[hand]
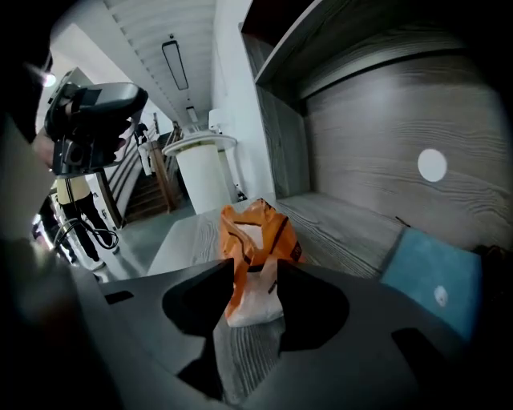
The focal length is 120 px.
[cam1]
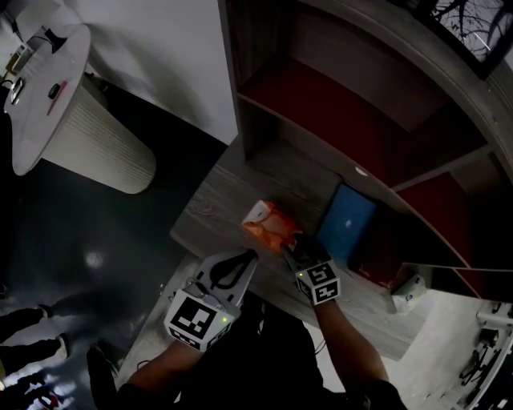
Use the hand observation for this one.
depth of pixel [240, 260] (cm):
10.1
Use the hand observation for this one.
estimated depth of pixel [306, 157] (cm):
34.5
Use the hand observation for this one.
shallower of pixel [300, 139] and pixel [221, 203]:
pixel [300, 139]
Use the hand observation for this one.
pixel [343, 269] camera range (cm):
11.9
